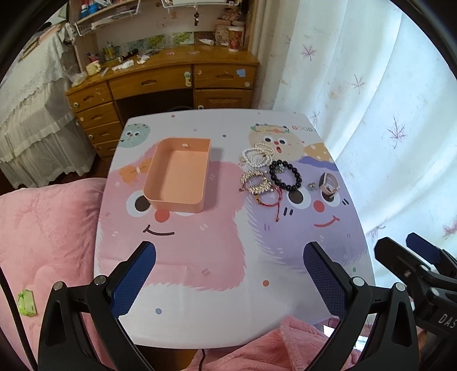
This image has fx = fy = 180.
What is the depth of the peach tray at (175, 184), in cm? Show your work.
Real size ~ 13.6 cm
Opposite edges: (148, 170), (206, 177)
Apparent size = sqrt((206 - 148)**2 + (177 - 170)**2) = 58 px
Distance from the camera = focal length * real size / apparent size = 180 * 13.6 / 58 = 42.2 cm
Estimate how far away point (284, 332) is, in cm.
18.1
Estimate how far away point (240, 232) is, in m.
0.352
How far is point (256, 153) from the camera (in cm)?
45.9
